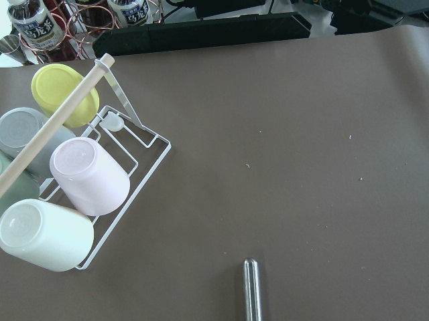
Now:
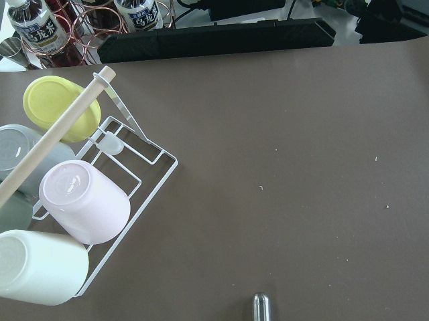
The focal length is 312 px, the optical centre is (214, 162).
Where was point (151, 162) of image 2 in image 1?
[147, 145]
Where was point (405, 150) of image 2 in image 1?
[375, 128]
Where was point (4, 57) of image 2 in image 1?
[3, 54]
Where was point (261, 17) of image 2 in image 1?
[243, 13]
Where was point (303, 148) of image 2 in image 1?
[284, 130]
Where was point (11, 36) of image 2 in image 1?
[9, 34]
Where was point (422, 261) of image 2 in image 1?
[393, 225]
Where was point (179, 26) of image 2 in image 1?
[168, 22]
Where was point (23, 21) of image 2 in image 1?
[23, 18]
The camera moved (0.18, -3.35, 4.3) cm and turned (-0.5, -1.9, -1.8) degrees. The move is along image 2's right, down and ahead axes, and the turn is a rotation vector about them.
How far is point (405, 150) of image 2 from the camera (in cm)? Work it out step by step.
Match in image 1: (375, 128)
Lens distortion: small
Corrected for the turn = (375, 128) rotated by (0.5, 1.9, 1.8) degrees = (390, 130)
Shift in y = 130 − 150 = -20 px
Pixels from centre = 130 − 162 = -32 px
Depth = (focal length × move down − pixels from centre × move ahead) / shift = (312 × (-3.35) − (-32) × 4.3) / (-20) = (-1045.2 − (-137.6)) / (-20) = -907.6 / (-20) = 45.4 cm
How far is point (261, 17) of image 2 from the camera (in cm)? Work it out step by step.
Match in image 1: (243, 13)
Lens distortion: small
Corrected for the turn = (243, 13) rotated by (0.5, 1.9, 1.8) degrees = (258, 10)
Shift in y = 10 − 17 = -7 px, too small to triangulate
Estimated depth ≈ 67.5 cm
